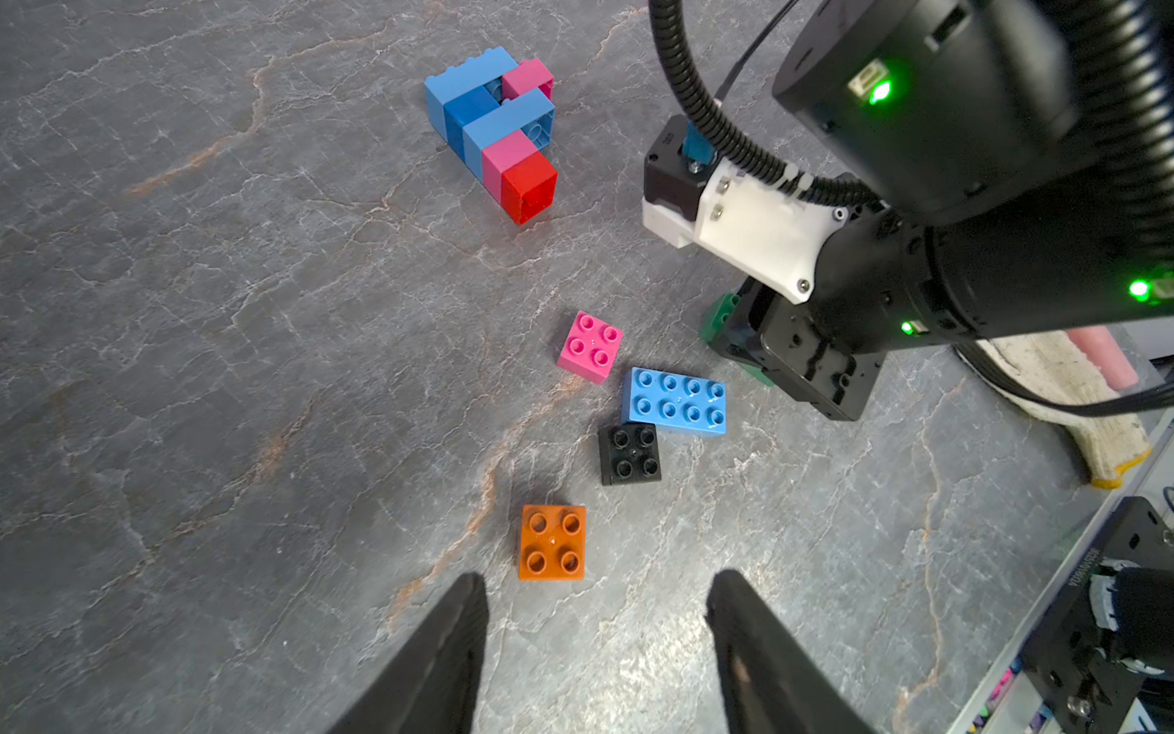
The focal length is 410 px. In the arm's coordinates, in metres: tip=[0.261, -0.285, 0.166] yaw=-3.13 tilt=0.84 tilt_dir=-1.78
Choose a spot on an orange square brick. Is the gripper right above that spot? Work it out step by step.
Orange square brick: pixel (552, 559)
Spot straight below the gripper: (538, 557)
Error right in the image ≈ 0.007 m
Error up in the image ≈ -0.001 m
Image right, in the arm's axes = (cos(yaw), sin(yaw)) = (cos(-3.13), sin(-3.13)) = (-1.000, -0.012)
Image up, in the arm's axes = (-sin(yaw), cos(yaw)) = (0.012, -1.000)
Move = error right × image right + error up × image up = 0.007 × (-1.000, -0.012) + (-0.001) × (0.012, -1.000) = (-0.007, 0.001) m
Target = tip + move = (0.261, -0.285) + (-0.007, 0.001) = (0.254, -0.284) m
Distance to move = √((-0.007)² + 0.001²) = 0.007 m
Lined up (within 0.02 m)? 0.007 < 0.02, so yes
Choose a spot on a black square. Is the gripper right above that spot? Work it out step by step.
Black square: pixel (630, 452)
Spot straight below the gripper: (538, 557)
Error right in the image ≈ 0.054 m
Error up in the image ≈ 0.050 m
Image right, in the arm's axes = (cos(yaw), sin(yaw)) = (cos(-3.13), sin(-3.13)) = (-1.000, -0.012)
Image up, in the arm's axes = (-sin(yaw), cos(yaw)) = (0.012, -1.000)
Move = error right × image right + error up × image up = 0.054 × (-1.000, -0.012) + 0.050 × (0.012, -1.000) = (-0.053, -0.051) m
Target = tip + move = (0.261, -0.285) + (-0.053, -0.051) = (0.208, -0.336) m
Distance to move = √((-0.053)² + (-0.051)²) = 0.074 m
Lined up (within 0.02 m)? 0.074 ≥ 0.02, so no
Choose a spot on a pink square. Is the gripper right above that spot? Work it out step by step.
Pink square: pixel (593, 340)
Spot straight below the gripper: (538, 557)
Error right in the image ≈ 0.031 m
Error up in the image ≈ 0.114 m
Image right, in the arm's axes = (cos(yaw), sin(yaw)) = (cos(-3.13), sin(-3.13)) = (-1.000, -0.012)
Image up, in the arm's axes = (-sin(yaw), cos(yaw)) = (0.012, -1.000)
Move = error right × image right + error up × image up = 0.031 × (-1.000, -0.012) + 0.114 × (0.012, -1.000) = (-0.030, -0.114) m
Target = tip + move = (0.261, -0.285) + (-0.030, -0.114) = (0.231, -0.399) m
Distance to move = √((-0.030)² + (-0.114)²) = 0.118 m
Lined up (within 0.02 m)? 0.118 ≥ 0.02, so no
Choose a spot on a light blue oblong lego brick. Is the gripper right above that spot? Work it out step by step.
Light blue oblong lego brick: pixel (458, 80)
Spot straight below the gripper: (538, 557)
Error right in the image ≈ -0.064 m
Error up in the image ≈ 0.271 m
Image right, in the arm's axes = (cos(yaw), sin(yaw)) = (cos(-3.13), sin(-3.13)) = (-1.000, -0.012)
Image up, in the arm's axes = (-sin(yaw), cos(yaw)) = (0.012, -1.000)
Move = error right × image right + error up × image up = -0.064 × (-1.000, -0.012) + 0.271 × (0.012, -1.000) = (0.067, -0.270) m
Target = tip + move = (0.261, -0.285) + (0.067, -0.270) = (0.328, -0.555) m
Distance to move = √(0.067² + (-0.270)²) = 0.278 m
Lined up (within 0.02 m)? 0.278 ≥ 0.02, so no
